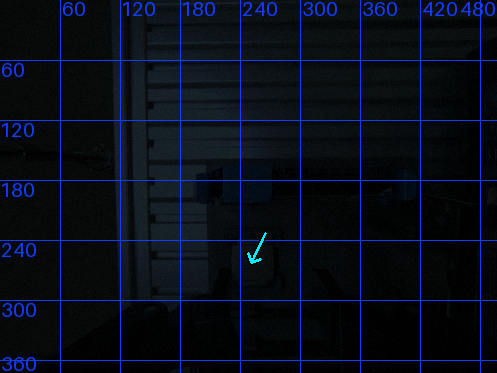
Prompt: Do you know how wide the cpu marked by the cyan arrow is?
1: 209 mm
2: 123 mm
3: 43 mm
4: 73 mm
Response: 3

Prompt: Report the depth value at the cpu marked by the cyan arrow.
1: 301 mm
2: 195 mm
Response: 1

